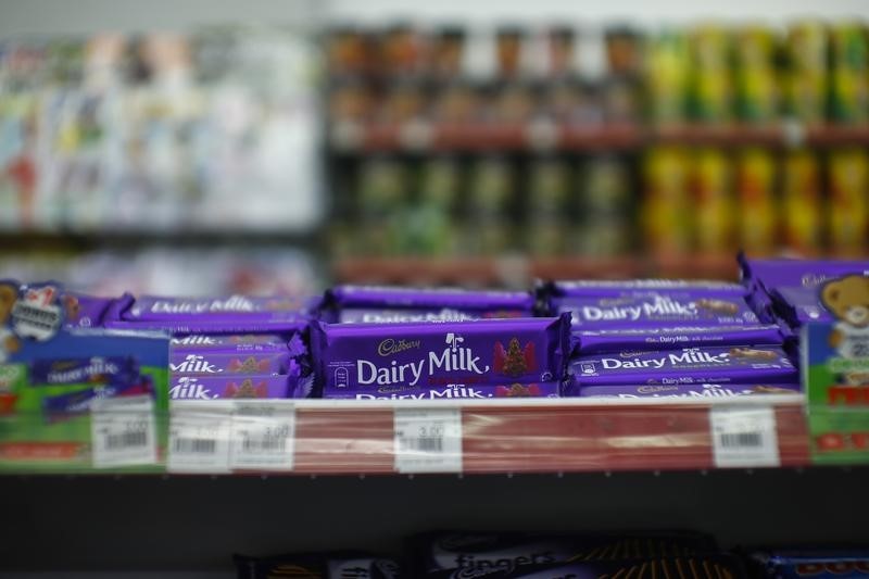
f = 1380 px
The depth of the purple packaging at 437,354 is 43.1 inches.
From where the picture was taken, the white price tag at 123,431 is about 39.0 inches away.
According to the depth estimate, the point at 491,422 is 39.4 inches from the camera.
